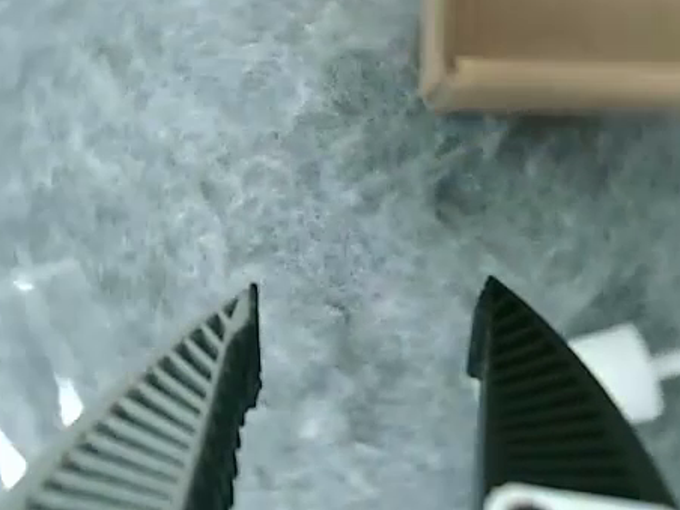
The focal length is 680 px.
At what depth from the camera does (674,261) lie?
172mm

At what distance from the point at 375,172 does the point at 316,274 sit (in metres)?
0.032

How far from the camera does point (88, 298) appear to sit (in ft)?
0.627

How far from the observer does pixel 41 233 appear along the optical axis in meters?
0.190

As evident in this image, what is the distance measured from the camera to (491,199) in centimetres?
17.5

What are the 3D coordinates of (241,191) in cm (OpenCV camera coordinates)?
(-2.7, -1.7, 18.2)

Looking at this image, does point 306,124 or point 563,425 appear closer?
point 563,425

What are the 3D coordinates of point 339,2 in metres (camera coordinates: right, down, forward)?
(0.000, -0.065, 0.173)

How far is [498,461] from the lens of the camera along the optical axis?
0.090m

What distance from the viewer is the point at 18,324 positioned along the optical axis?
0.638 feet

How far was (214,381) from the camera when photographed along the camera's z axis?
0.107 m

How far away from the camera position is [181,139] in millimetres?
182

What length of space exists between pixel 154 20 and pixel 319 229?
0.232ft

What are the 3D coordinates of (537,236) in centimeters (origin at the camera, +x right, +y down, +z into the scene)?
(5.1, -0.5, 17.5)

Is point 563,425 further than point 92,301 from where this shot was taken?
No

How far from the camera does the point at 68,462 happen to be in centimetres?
9.0

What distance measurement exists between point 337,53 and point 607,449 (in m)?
0.120

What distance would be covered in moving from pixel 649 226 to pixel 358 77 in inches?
3.25

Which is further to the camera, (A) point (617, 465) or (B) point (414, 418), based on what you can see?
(B) point (414, 418)

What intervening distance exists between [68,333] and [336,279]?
0.078m

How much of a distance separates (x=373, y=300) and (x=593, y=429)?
92 millimetres
